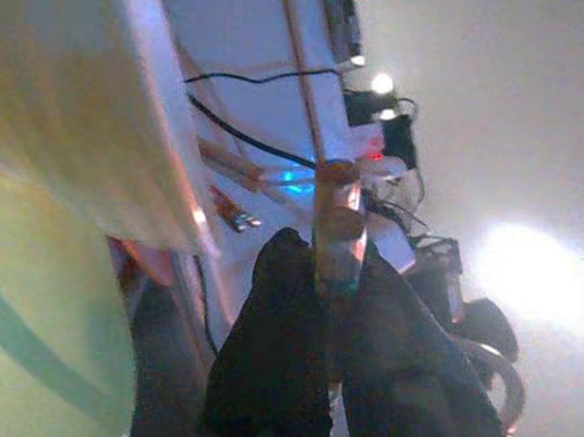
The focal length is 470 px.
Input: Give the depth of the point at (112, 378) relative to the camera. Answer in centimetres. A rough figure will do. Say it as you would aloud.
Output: eighteen centimetres
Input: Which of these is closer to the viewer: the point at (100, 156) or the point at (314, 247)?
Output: the point at (314, 247)
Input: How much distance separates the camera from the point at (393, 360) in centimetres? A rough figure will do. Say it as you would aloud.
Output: six centimetres
